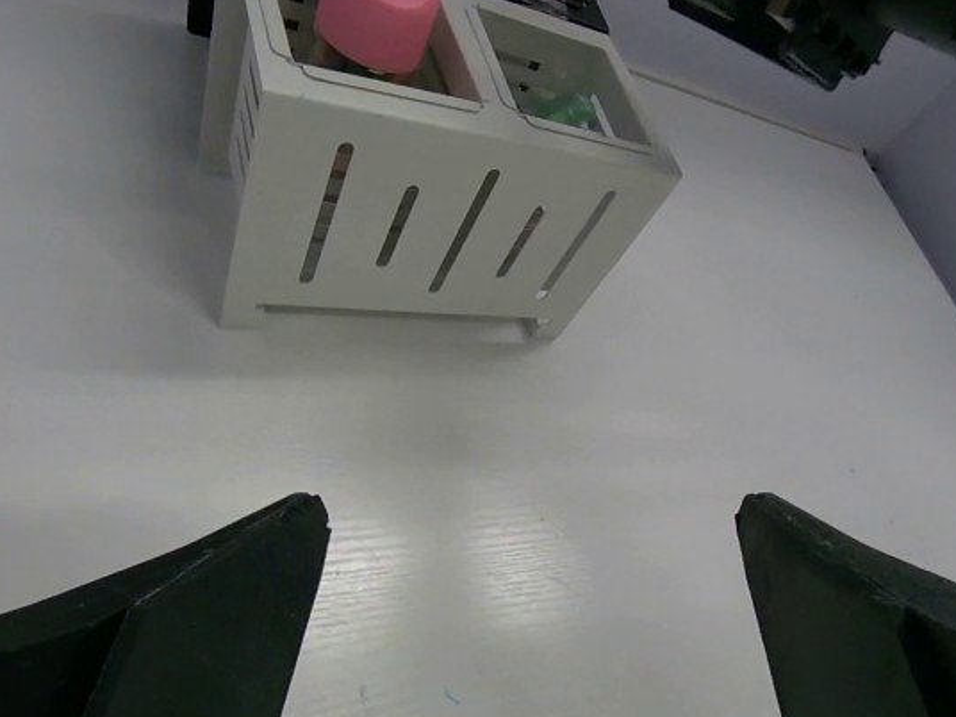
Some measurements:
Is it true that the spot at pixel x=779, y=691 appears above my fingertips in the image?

No

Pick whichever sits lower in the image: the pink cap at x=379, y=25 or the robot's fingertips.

The robot's fingertips

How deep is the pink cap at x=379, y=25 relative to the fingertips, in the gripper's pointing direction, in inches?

Around 7.8 inches

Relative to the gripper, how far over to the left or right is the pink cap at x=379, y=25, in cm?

6.0 centimetres to the left

